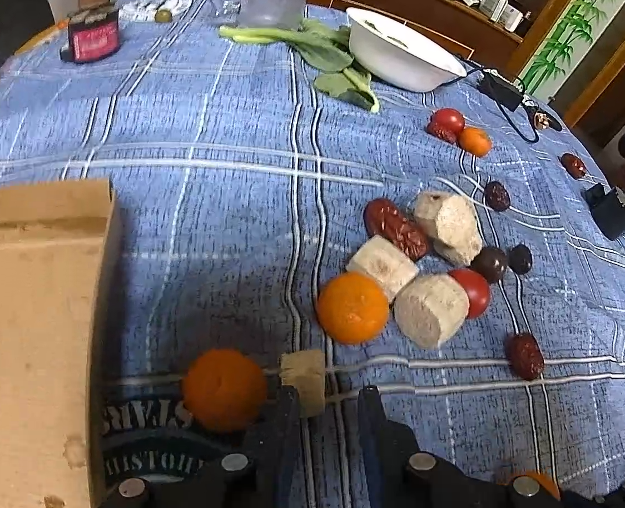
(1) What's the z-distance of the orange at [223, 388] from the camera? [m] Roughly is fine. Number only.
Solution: 0.12
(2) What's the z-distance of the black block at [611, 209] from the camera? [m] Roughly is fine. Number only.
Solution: 0.32
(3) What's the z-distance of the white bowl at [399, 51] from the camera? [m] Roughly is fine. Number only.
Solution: 0.29
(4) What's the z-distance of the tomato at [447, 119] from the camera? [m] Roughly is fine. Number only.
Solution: 0.30
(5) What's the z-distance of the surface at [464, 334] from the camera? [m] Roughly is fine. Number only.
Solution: 0.19
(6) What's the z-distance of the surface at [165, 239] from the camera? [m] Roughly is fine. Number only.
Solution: 0.17
